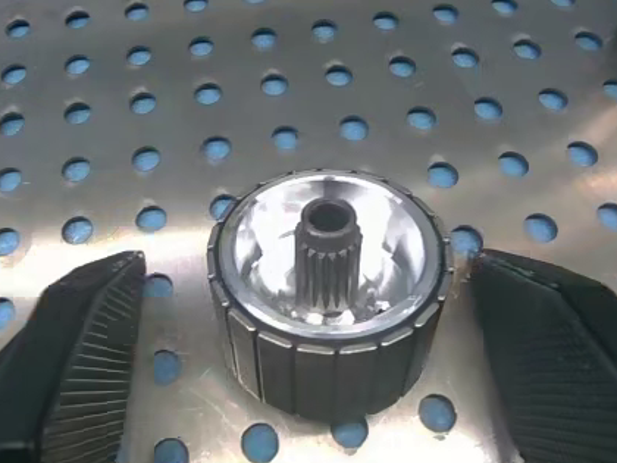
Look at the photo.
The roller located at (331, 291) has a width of 3.7 centimetres.
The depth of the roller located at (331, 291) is 8.8 centimetres.
